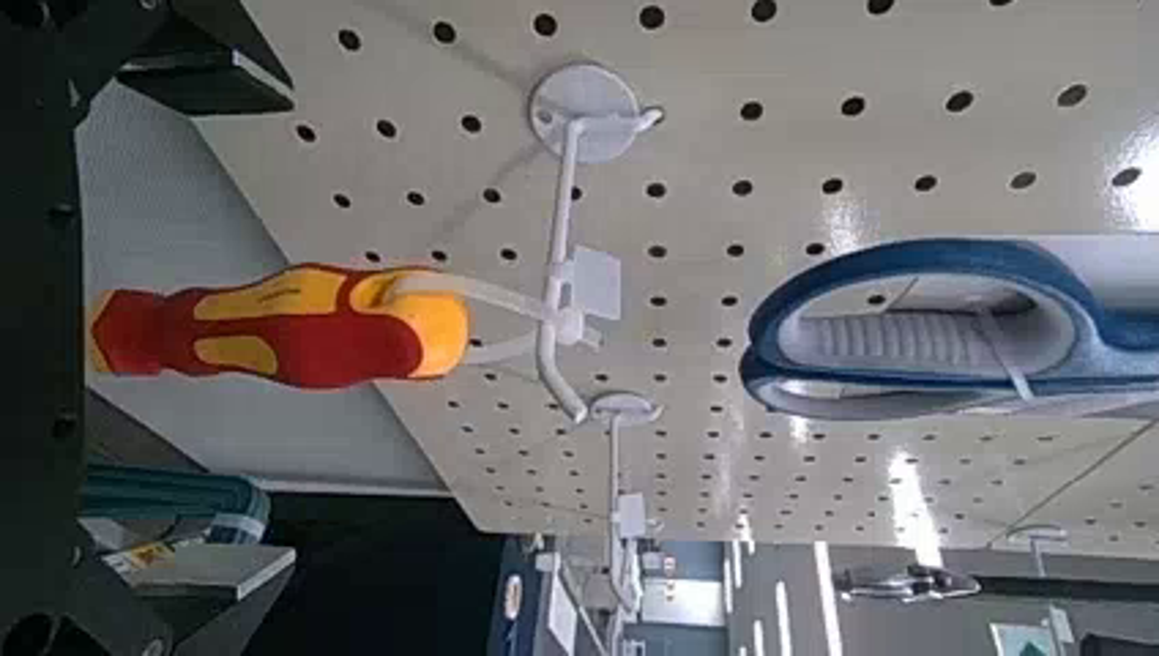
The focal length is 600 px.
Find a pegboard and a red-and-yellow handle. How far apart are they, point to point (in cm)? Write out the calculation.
Pegboard: pixel (878, 121), depth ≈ 17.4 cm
Red-and-yellow handle: pixel (312, 329), depth ≈ 13.3 cm
Offset in the image plane ≈ 16.1 cm
Depth offset = 17.4 − 13.3 = 4.1 cm
Distance = √(offset in the image plane² + depth offset²) = √(16.1² + 4.1²) = 16.6 cm
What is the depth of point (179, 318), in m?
0.14
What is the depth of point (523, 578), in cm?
183.4
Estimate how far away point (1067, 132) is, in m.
0.17
